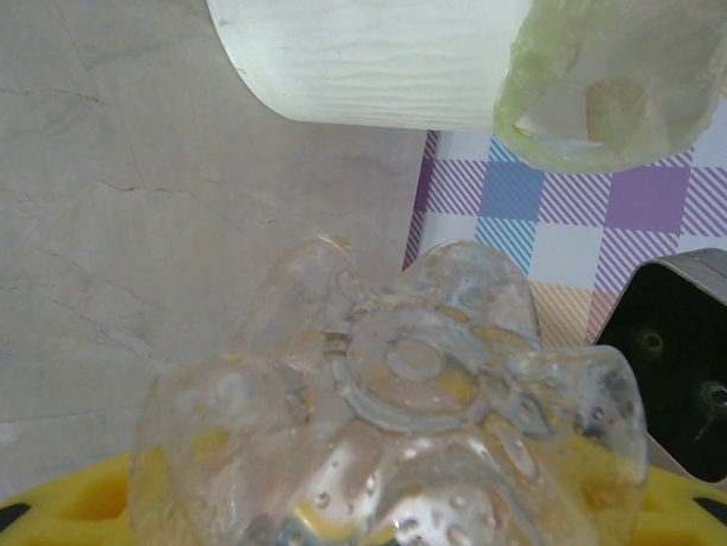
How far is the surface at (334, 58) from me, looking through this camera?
300 mm
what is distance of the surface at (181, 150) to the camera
316 mm
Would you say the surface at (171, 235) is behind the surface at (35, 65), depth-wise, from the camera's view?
yes
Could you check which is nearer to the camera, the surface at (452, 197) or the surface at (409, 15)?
the surface at (409, 15)
